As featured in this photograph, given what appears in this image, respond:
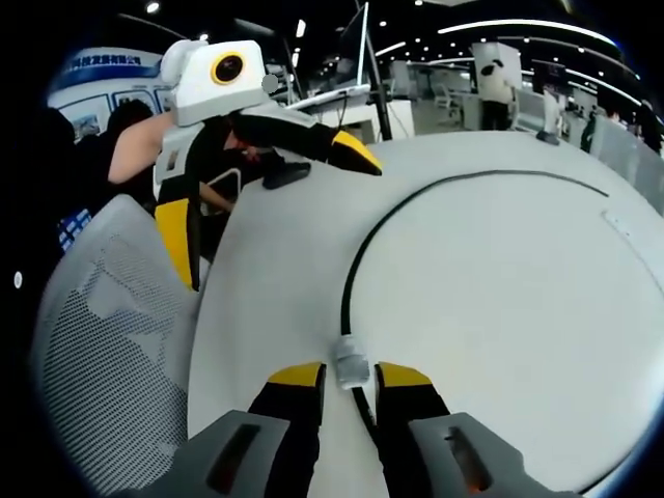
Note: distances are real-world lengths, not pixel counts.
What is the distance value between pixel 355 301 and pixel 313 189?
0.768 feet

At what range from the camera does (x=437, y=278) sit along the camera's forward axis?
163 millimetres

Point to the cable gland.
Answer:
(350, 357)

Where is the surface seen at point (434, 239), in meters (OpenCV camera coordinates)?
(0.089, -0.018, 0.197)

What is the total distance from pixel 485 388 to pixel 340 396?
0.291 feet

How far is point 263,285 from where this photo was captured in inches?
7.93

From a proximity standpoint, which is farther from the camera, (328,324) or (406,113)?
(406,113)

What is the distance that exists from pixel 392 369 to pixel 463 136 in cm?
59.1

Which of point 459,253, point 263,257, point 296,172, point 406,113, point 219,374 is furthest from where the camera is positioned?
point 406,113

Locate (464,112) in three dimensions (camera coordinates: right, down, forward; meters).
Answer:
(2.173, -2.563, 2.790)

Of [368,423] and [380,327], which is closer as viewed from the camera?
[368,423]

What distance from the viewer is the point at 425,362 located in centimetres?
11.8

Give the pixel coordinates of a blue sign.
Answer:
[103,72]

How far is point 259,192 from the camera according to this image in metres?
0.397

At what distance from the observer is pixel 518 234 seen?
0.172 meters

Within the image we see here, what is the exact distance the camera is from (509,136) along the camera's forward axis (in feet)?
1.430

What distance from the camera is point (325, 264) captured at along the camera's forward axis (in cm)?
20.5

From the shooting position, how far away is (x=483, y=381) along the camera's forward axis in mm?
97

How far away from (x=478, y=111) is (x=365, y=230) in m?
3.844
